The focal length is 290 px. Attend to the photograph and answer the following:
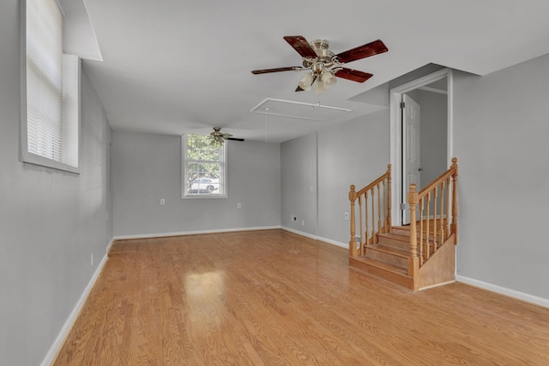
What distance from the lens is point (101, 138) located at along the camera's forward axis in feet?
13.4

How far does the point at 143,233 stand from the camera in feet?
20.7

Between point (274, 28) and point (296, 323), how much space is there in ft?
7.59

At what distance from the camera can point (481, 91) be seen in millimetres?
3228

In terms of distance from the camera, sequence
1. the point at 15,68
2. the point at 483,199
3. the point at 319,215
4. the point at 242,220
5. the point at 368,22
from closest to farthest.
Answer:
the point at 15,68 < the point at 368,22 < the point at 483,199 < the point at 319,215 < the point at 242,220

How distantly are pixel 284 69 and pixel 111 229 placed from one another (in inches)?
196

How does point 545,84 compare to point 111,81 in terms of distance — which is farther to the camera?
point 111,81

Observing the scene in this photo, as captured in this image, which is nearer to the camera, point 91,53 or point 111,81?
point 91,53

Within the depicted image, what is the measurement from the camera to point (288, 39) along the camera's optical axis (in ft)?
6.62

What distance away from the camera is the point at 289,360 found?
1.86m

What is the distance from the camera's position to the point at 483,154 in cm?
319

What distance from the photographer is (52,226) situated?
1.94 m

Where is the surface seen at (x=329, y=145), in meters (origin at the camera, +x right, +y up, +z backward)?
(1.09, 0.74, -5.77)

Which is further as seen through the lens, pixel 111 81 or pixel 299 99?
pixel 299 99

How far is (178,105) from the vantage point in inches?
166

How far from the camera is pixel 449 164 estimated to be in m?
3.55

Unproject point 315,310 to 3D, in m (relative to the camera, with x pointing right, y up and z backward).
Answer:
(0.37, -1.15, -2.62)

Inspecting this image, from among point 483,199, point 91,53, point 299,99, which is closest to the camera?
point 91,53

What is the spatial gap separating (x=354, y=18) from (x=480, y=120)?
83.5 inches

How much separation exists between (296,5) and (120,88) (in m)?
2.50

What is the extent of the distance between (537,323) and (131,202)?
6.49 meters

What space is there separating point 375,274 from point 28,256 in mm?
3386

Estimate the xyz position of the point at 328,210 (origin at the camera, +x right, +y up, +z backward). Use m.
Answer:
(1.07, -0.56, -5.82)
